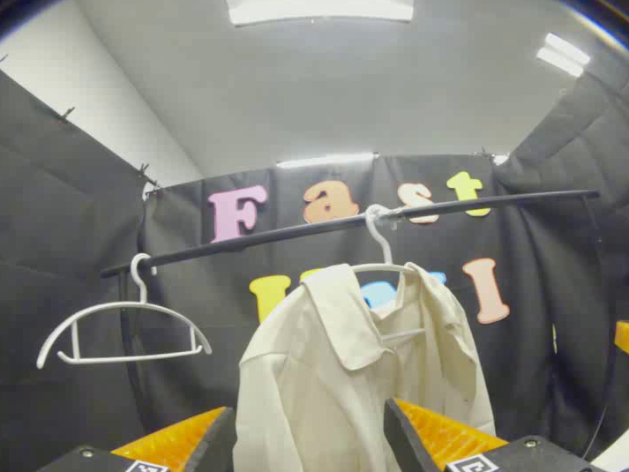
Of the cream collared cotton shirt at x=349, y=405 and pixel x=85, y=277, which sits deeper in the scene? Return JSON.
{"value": "pixel x=85, y=277"}
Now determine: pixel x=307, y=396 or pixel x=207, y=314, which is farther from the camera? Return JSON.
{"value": "pixel x=207, y=314"}
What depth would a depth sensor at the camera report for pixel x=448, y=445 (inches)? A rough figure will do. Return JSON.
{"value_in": 3}
